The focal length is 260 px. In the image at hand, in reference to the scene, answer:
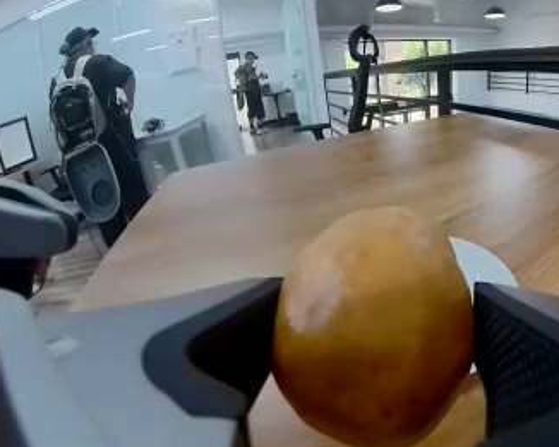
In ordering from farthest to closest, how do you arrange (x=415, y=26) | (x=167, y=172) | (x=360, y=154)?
(x=415, y=26)
(x=167, y=172)
(x=360, y=154)

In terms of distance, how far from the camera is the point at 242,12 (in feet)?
10.202

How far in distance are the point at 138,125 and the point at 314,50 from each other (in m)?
2.159

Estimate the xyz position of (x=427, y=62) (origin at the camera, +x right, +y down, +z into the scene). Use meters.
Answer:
(0.653, -0.744, 0.901)

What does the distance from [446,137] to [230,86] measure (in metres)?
2.676

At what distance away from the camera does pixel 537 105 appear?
3.499 meters

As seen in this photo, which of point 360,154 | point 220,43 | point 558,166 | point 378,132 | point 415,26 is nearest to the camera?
point 558,166

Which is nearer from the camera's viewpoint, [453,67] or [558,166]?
[558,166]

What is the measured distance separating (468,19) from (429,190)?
21.154ft

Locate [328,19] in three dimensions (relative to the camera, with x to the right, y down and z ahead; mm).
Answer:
(725, -4177, 4277)

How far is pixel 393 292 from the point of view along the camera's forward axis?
0.067 meters

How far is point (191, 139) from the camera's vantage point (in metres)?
2.793

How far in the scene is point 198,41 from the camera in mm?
2431

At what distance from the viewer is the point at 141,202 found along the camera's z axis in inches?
74.55

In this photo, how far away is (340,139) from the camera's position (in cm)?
71.2

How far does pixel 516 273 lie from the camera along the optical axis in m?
0.178

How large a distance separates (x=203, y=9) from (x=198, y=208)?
2.887 meters

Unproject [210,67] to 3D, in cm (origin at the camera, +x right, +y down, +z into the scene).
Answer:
(-84.7, -159.4, 256.3)

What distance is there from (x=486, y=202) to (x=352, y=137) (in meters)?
0.487

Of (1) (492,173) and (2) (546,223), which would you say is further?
(1) (492,173)

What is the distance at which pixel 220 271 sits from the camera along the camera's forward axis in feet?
1.085

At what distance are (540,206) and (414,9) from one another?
20.747 feet

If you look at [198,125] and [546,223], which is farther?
[198,125]
